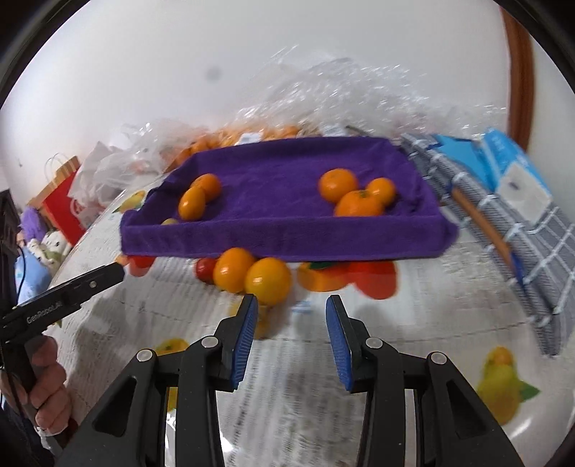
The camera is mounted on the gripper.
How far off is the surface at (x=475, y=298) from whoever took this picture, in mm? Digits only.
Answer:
132
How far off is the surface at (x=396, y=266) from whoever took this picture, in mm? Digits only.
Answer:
171
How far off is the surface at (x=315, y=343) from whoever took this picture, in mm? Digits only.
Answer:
137
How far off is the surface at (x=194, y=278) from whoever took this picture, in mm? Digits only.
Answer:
191
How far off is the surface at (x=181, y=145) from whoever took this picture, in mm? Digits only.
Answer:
378
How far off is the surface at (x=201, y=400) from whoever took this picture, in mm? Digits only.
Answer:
48
